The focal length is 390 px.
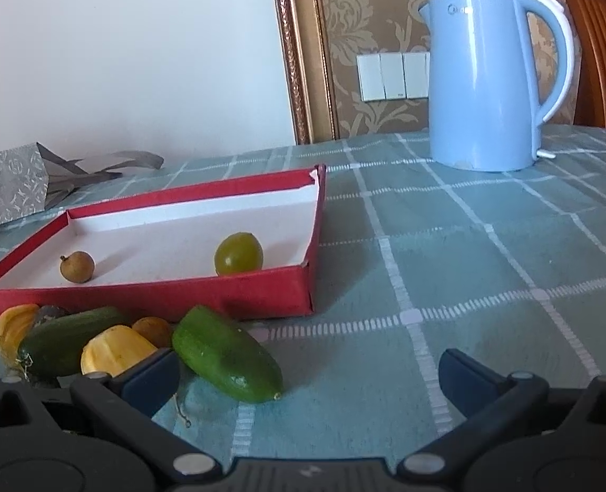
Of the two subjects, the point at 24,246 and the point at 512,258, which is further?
the point at 24,246

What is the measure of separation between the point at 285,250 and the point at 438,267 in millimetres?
118

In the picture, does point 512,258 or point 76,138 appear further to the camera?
point 76,138

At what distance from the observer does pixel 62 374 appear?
0.176 meters

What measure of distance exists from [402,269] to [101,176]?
63.2 cm

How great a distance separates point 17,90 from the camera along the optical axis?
73.4 cm

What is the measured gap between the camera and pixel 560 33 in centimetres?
33.6

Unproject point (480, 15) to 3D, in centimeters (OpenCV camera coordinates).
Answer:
(20.8, -27.5, 37.4)

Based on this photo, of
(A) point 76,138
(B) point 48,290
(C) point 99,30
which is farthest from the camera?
(A) point 76,138

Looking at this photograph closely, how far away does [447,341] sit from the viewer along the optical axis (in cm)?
19.9

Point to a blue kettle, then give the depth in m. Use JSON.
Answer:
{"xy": [485, 80], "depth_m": 0.405}

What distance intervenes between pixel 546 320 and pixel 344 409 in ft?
0.427

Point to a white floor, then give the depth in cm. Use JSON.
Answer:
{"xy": [149, 251], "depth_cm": 34.9}

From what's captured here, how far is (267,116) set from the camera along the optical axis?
800mm

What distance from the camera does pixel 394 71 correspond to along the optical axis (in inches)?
26.62

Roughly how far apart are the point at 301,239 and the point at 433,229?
0.112 metres

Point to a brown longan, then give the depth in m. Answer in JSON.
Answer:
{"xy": [77, 268], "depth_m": 0.298}

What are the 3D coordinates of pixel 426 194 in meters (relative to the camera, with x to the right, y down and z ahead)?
(0.126, -0.053, 0.390)

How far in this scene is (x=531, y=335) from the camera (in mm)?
188

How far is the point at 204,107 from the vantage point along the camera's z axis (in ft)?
2.584
